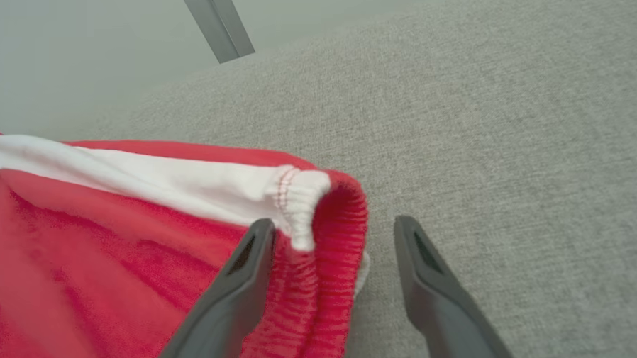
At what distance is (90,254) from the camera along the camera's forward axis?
15.9cm

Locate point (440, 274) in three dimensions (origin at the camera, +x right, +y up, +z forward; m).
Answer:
(0.029, -0.023, 0.082)

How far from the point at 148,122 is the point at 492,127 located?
0.232m

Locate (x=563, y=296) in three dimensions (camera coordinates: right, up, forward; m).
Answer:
(0.071, -0.034, 0.098)

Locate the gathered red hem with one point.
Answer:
[329,243]

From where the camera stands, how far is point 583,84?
15.3 centimetres

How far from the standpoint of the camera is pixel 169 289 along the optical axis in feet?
0.439

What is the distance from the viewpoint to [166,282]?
13.6 cm

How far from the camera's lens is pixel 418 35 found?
0.232 meters

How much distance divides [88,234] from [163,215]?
49 mm

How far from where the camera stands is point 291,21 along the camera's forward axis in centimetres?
59.5

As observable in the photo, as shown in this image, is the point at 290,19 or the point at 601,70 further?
the point at 290,19

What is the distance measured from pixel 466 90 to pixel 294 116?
9.1 centimetres

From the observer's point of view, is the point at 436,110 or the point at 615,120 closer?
the point at 615,120

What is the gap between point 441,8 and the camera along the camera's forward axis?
25.5cm

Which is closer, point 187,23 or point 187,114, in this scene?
point 187,114

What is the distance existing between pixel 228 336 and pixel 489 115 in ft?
0.464

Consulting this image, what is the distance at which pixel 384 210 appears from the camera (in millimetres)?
137
